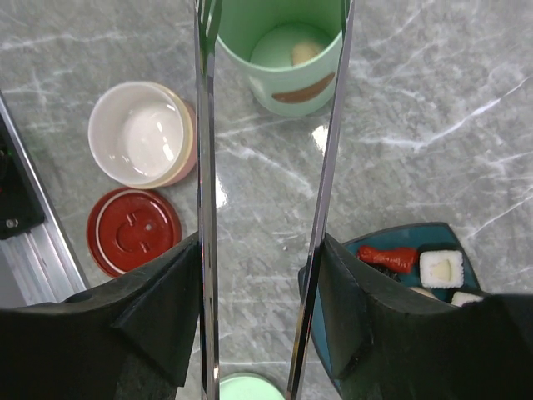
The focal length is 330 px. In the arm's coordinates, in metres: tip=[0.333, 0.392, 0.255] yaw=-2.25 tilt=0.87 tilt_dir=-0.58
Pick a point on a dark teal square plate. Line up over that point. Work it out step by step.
Dark teal square plate: pixel (426, 237)
Going straight down, the gripper lands at: (295, 210)
Gap right in the image: about 0.140 m
Gap up in the image: about -0.026 m
Image right, in the arm's axes = (cos(yaw), sin(yaw)) = (cos(-2.25), sin(-2.25)) = (-0.628, -0.778)
Image up, in the arm's axes = (-sin(yaw), cos(yaw)) = (0.778, -0.628)
Move = gap right * image right + gap up * image up = 0.140 * (-0.628, -0.778) + (-0.026) * (0.778, -0.628) = (-0.108, -0.093) m
New position = tip + move = (0.333, 0.392) + (-0.108, -0.093) = (0.225, 0.299) m
Length of the move = sqrt((-0.108)^2 + (-0.093)^2) = 0.143 m
Already lined up (within 0.02 m)? 0.143 >= 0.02, so no
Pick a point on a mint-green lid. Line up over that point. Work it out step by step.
Mint-green lid: pixel (239, 387)
Going straight down, the gripper lands at: (295, 210)
Gap right in the image: about -0.067 m
Gap up in the image: about -0.210 m
Image right, in the arm's axes = (cos(yaw), sin(yaw)) = (cos(-2.25), sin(-2.25)) = (-0.628, -0.778)
Image up, in the arm's axes = (-sin(yaw), cos(yaw)) = (0.778, -0.628)
Move = gap right * image right + gap up * image up = -0.067 * (-0.628, -0.778) + (-0.210) * (0.778, -0.628) = (-0.121, 0.184) m
New position = tip + move = (0.333, 0.392) + (-0.121, 0.184) = (0.212, 0.576) m
Length of the move = sqrt((-0.121)^2 + 0.184^2) = 0.220 m
Already lined up (within 0.02 m)? 0.220 >= 0.02, so no
